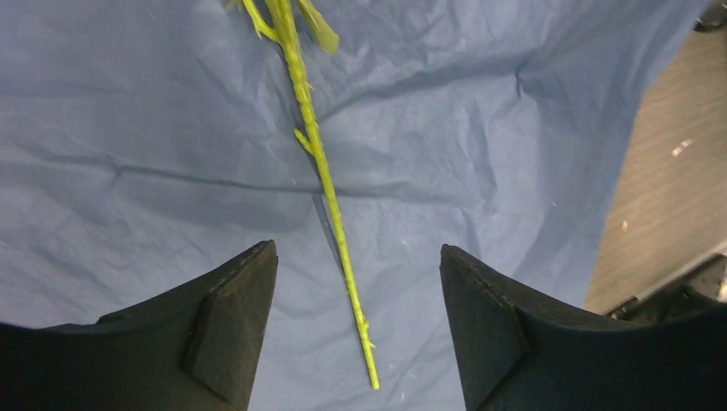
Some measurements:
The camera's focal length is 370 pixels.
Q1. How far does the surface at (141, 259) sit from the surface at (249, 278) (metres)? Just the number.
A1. 0.077

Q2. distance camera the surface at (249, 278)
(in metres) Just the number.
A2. 0.119

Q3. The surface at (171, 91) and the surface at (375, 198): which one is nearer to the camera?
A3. surface at (171, 91)

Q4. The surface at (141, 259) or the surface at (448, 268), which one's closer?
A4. surface at (448, 268)

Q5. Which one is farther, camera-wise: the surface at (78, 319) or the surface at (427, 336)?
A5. surface at (427, 336)

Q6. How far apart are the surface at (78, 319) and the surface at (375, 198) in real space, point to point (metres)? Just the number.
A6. 0.150

